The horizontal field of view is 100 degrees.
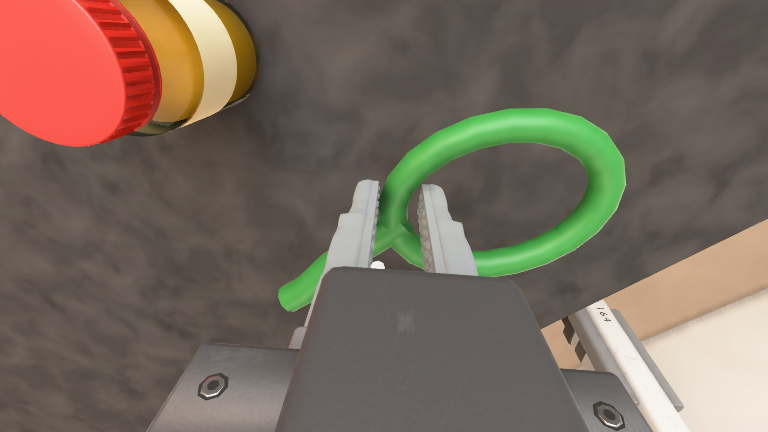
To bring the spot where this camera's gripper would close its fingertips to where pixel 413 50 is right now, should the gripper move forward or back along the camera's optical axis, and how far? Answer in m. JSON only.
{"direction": "forward", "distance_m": 0.064}

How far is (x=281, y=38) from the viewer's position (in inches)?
9.11

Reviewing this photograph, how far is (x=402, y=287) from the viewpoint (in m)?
0.05

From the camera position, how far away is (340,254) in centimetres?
10.6

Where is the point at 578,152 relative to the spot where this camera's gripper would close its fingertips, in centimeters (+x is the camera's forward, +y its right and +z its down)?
(-1.9, 8.2, -1.9)

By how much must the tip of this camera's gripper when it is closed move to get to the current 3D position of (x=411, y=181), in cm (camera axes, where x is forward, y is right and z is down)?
(-1.2, 0.6, -0.7)

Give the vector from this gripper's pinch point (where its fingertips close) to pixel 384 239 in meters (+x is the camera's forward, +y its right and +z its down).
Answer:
(0.004, -0.008, 0.023)

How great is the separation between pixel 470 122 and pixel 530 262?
0.09 metres

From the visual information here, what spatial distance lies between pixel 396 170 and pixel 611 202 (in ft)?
0.35

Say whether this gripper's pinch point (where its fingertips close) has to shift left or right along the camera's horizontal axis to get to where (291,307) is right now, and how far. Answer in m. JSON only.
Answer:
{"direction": "left", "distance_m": 0.065}

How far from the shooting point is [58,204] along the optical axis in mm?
306

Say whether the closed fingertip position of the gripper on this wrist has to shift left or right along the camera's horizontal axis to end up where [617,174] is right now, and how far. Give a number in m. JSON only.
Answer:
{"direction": "right", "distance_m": 0.103}

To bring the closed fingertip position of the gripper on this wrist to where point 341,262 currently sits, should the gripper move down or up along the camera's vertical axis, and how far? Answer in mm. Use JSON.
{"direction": "down", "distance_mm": 25}

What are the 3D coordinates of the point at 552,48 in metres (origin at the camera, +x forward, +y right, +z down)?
(0.228, 0.120, -0.119)

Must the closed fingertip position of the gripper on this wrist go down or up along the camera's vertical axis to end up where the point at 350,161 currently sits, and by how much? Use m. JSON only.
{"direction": "up", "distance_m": 0.036}

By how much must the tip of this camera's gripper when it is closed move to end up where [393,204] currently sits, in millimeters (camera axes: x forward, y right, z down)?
(-6, -3, 4)

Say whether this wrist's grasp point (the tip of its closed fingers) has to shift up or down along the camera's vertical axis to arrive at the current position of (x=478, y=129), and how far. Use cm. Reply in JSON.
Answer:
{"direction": "up", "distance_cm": 2.9}

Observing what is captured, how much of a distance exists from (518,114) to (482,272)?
8.7cm

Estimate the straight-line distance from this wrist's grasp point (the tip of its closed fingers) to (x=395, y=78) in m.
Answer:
0.12

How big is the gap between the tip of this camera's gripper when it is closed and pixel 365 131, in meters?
0.11
